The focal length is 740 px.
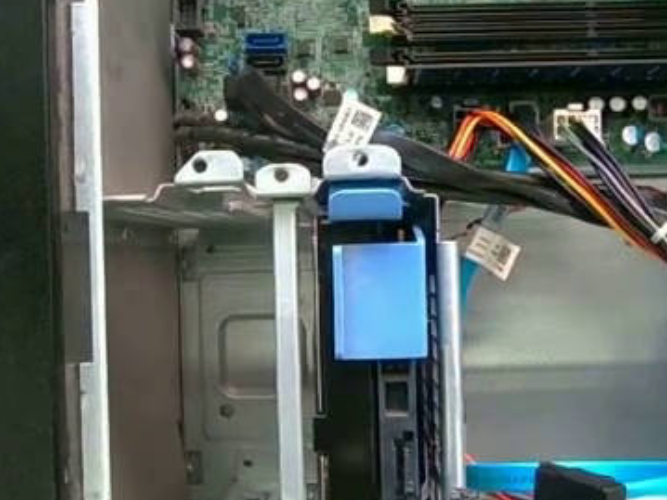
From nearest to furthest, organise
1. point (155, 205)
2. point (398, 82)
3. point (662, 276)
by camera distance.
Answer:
point (155, 205) < point (398, 82) < point (662, 276)

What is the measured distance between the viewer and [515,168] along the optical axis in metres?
0.268

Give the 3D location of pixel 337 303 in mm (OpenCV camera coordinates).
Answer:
(1, 12, 166)

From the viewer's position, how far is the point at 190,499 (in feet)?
1.022

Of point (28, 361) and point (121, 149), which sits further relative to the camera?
point (121, 149)

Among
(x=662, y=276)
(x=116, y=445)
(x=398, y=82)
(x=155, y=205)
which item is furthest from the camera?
(x=662, y=276)

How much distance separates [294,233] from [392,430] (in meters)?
0.051

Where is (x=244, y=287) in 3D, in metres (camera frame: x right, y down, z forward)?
(-0.038, 0.016, 0.323)

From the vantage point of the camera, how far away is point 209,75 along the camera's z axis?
0.309 m

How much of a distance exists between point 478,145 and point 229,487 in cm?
18.0

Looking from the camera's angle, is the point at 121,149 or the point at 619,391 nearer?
the point at 121,149

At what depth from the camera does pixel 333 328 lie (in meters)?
0.169

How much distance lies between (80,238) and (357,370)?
0.067 m

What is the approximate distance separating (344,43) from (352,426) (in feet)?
0.604

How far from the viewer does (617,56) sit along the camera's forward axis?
29.3 centimetres

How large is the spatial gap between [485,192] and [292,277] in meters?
0.104

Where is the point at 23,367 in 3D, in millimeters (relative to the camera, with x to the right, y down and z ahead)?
(-63, 24, 152)

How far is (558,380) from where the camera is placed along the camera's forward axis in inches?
12.57

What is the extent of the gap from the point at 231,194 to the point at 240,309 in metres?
0.145

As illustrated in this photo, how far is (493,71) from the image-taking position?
28.1 cm

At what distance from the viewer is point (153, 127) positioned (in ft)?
0.894

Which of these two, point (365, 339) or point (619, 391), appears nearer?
point (365, 339)

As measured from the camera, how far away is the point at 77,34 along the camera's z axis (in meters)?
0.159
